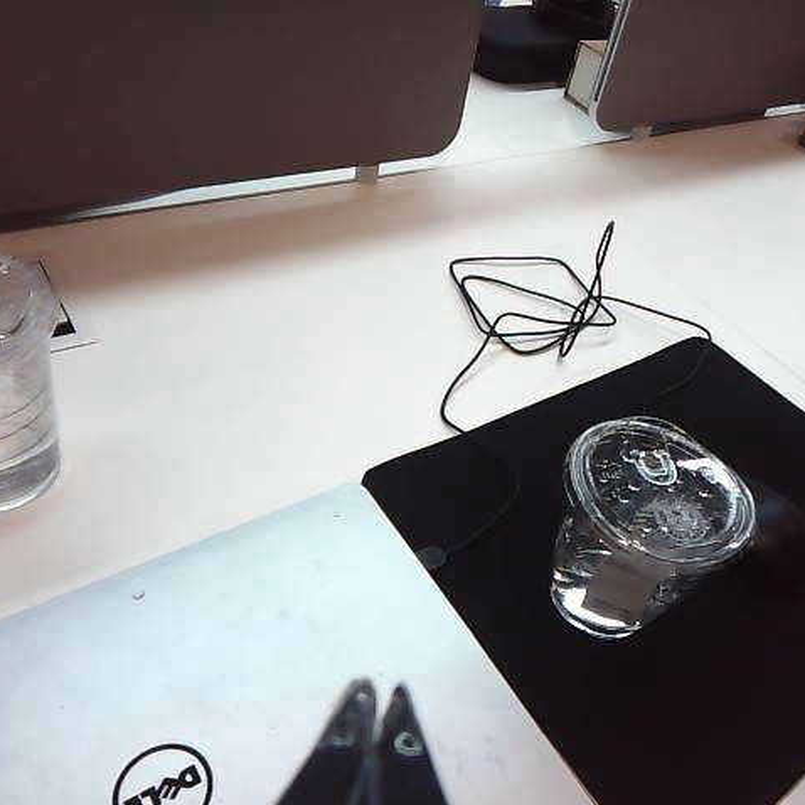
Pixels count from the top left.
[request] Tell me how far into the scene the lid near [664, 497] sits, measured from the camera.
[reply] Approximately 15.2in.
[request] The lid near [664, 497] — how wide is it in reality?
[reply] Approximately 3.7in.
